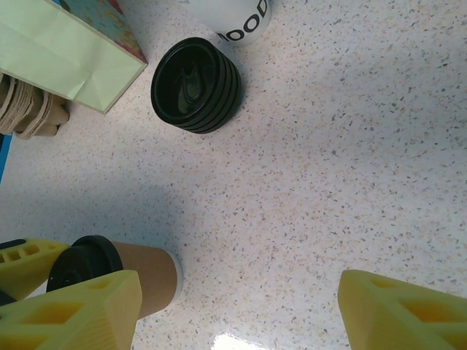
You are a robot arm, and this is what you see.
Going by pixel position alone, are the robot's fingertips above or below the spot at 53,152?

below

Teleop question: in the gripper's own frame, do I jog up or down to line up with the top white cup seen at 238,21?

up

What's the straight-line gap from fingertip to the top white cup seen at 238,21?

27.2 cm

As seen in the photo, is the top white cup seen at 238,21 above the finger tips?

yes

